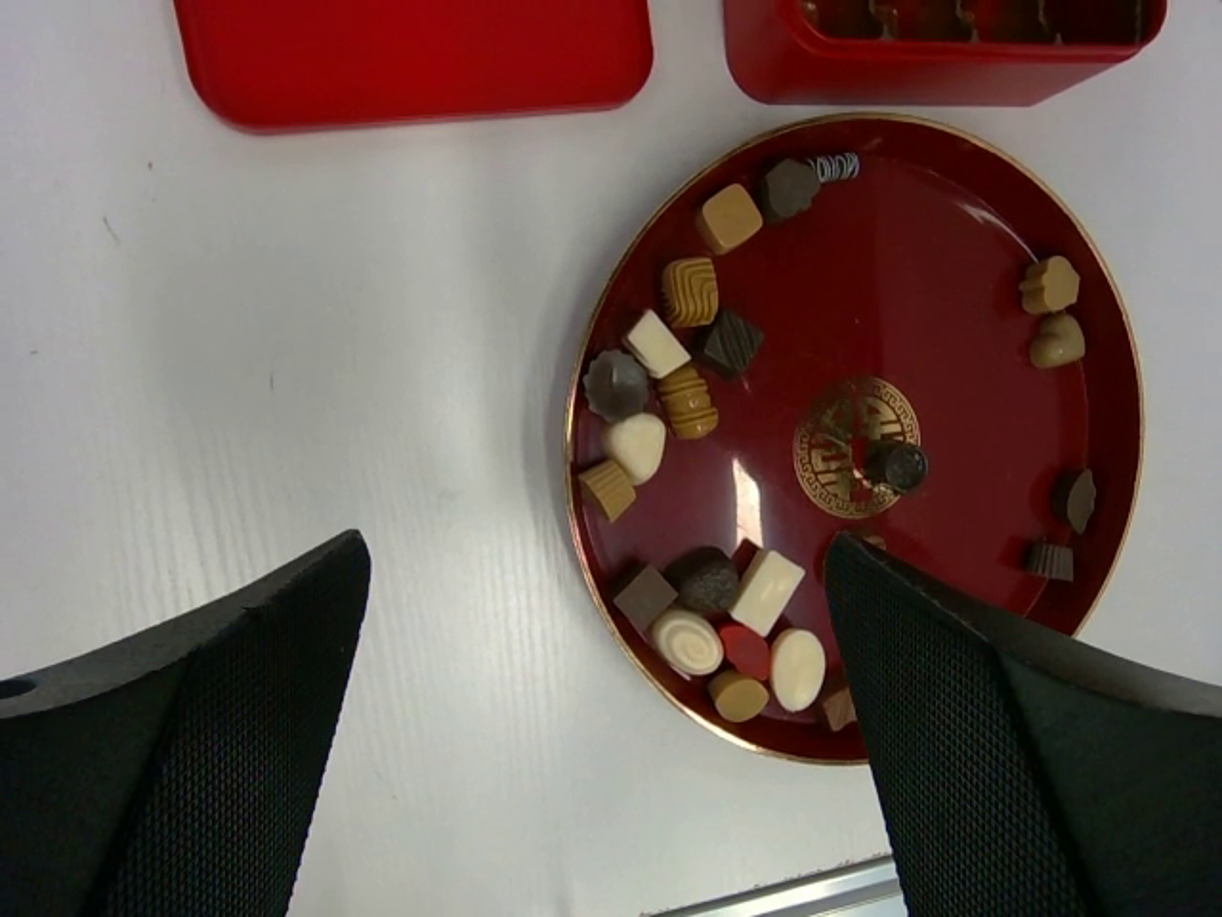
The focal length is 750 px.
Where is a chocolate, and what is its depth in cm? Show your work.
Position in the image: (728, 344)
Edges: (711, 367), (745, 319)
Size in pixels = sqrt((745 - 711)^2 + (367 - 319)^2) = 59 px
Actual size ≈ 2.6 cm
Depth = focal length * actual size / size in pixels = 750 * 2.6 / 59 = 33.1 cm
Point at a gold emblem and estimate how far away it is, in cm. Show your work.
Position in the image: (863, 411)
Edges: (829, 511), (880, 380)
Size in pixels = sqrt((880 - 829)^2 + (511 - 380)^2) = 141 px
Actual size ≈ 6.9 cm
Depth = focal length * actual size / size in pixels = 750 * 6.9 / 141 = 36.7 cm
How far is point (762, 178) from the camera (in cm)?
33.1
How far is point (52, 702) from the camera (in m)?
0.071
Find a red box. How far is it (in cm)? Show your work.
Position in the image: (783, 62)
Edges: (728, 52), (1137, 52)
Size in pixels = 1137 - 728 = 409 px
Actual size ≈ 17.7 cm
Depth = focal length * actual size / size in pixels = 750 * 17.7 / 409 = 32.5 cm
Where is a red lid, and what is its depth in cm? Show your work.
Position in the image: (277, 65)
Edges: (188, 64), (650, 64)
Size in pixels = 650 - 188 = 462 px
Actual size ≈ 18.6 cm
Depth = focal length * actual size / size in pixels = 750 * 18.6 / 462 = 30.2 cm
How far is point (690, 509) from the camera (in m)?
0.348
